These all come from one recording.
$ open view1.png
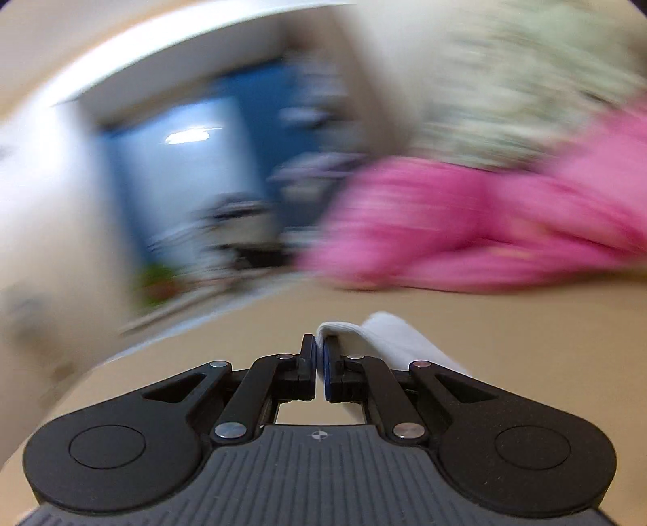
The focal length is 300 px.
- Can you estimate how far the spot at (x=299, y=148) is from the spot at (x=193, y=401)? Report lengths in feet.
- Roughly 8.6 ft.
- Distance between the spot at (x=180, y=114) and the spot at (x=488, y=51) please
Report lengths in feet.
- 8.4 ft or so.
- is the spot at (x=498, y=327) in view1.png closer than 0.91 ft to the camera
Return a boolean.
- False
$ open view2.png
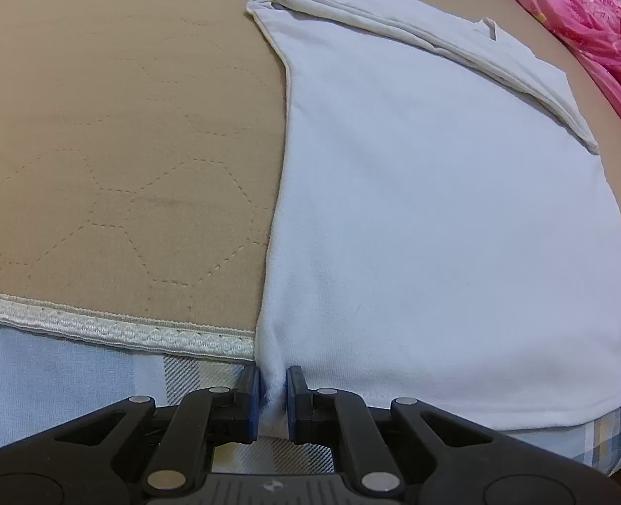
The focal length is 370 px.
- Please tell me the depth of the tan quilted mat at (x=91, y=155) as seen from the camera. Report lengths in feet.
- The tan quilted mat at (x=91, y=155) sits about 0.6 ft away.
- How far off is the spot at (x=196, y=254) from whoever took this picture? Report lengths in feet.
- The camera is 0.6 ft from the spot at (x=196, y=254).
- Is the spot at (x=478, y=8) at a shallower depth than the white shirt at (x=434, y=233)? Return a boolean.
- False
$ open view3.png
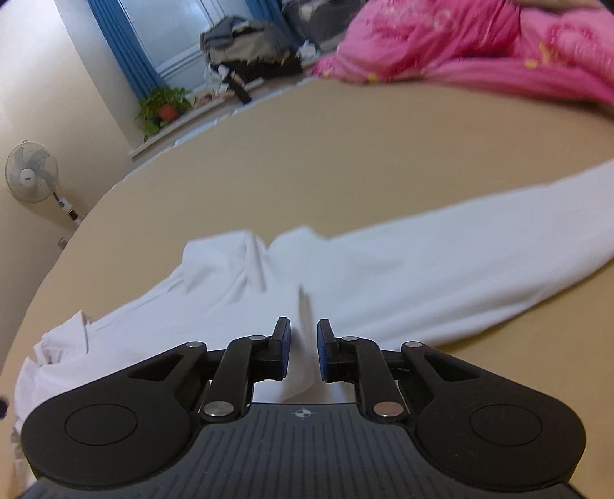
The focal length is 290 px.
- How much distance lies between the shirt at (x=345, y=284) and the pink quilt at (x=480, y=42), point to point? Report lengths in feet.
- Roughly 2.2 ft in a straight line.
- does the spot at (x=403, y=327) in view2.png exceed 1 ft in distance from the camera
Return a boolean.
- False
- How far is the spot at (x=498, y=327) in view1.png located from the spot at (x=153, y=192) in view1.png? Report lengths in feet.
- Roughly 8.8 ft.
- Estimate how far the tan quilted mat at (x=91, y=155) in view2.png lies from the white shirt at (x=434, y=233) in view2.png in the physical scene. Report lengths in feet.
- They're about 0.7 ft apart.
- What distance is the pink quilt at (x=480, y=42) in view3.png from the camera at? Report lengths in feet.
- I'd estimate 1.5 ft.
